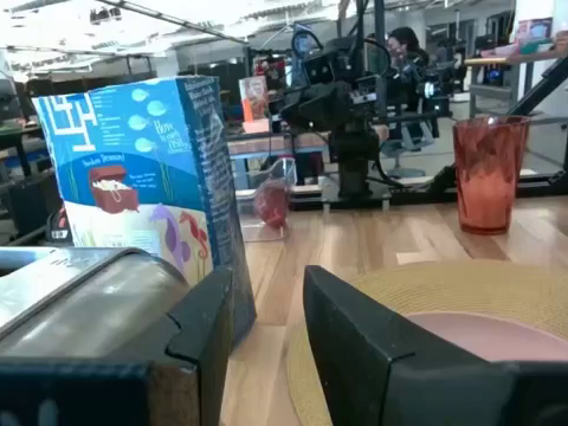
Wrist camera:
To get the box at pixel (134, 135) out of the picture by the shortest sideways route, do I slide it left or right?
Left.

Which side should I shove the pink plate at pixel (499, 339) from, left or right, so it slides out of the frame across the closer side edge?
Left.

